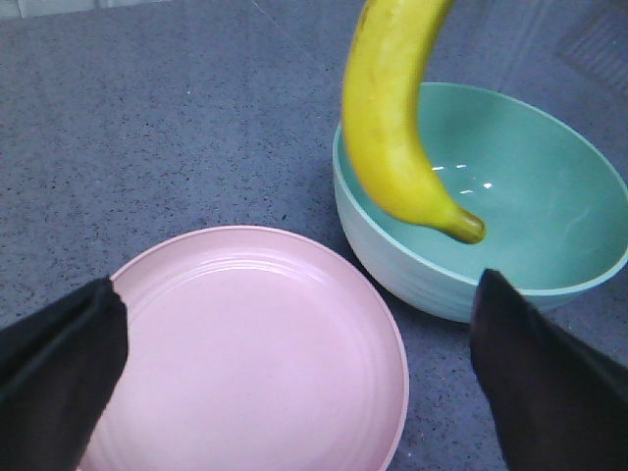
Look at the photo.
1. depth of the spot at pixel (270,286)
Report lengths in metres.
0.339m
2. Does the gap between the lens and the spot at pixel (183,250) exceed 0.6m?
No
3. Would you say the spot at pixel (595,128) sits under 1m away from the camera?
Yes
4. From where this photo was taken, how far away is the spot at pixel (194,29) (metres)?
0.581m
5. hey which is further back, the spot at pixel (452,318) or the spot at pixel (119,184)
The spot at pixel (119,184)
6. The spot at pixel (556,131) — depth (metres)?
0.363m
